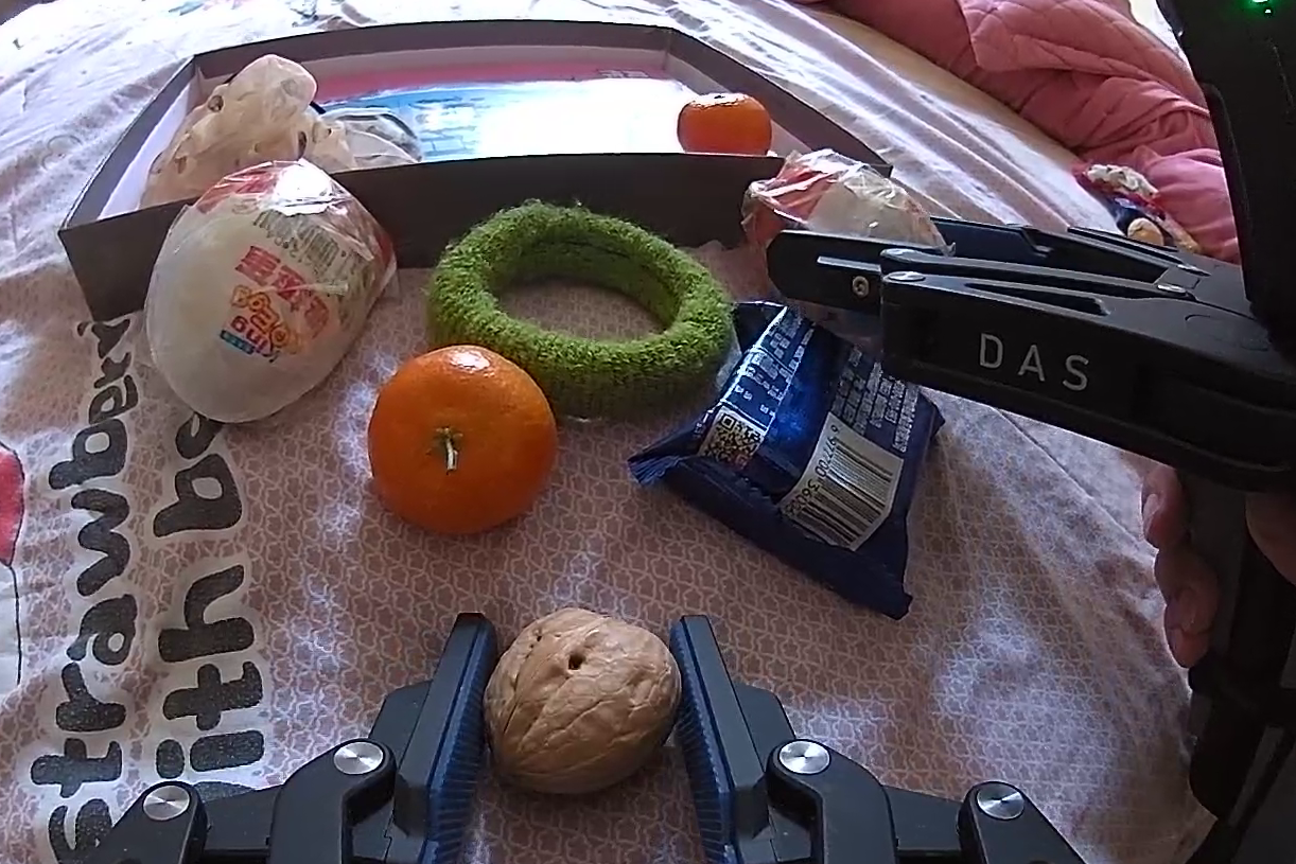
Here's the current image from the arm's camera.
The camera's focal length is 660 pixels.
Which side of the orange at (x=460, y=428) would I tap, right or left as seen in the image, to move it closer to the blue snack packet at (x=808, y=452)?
Left
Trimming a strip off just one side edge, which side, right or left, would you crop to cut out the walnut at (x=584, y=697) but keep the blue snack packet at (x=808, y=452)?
Left
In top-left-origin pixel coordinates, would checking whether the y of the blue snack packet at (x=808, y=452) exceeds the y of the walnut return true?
No
